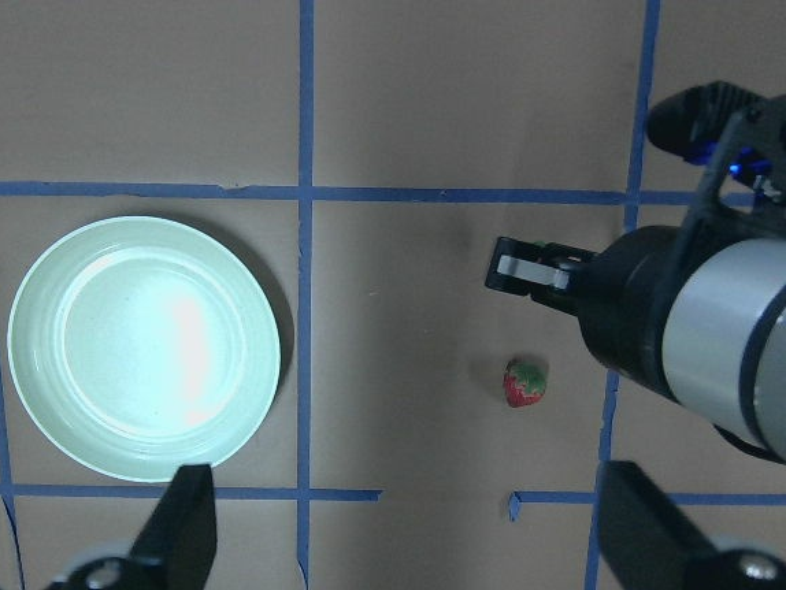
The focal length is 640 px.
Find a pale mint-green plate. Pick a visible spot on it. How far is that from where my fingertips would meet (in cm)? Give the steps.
Where the fingertips would meet: at (405, 481), depth ≈ 15.9 cm
Pale mint-green plate: at (145, 352), depth ≈ 48.7 cm
Forward = object depth − fingertip depth = 48.7 − 15.9 = 32.8 cm
Right of the fingertips ≈ -17.3 cm
Down from the fingertips ≈ -1.8 cm
Straight-line distance = √(forward² + right² + down²) = √(32.8² + (-17.3)² + (-1.8)²) = 37.1 cm
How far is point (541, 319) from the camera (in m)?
0.48
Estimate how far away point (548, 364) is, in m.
0.49
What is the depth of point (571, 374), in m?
0.49
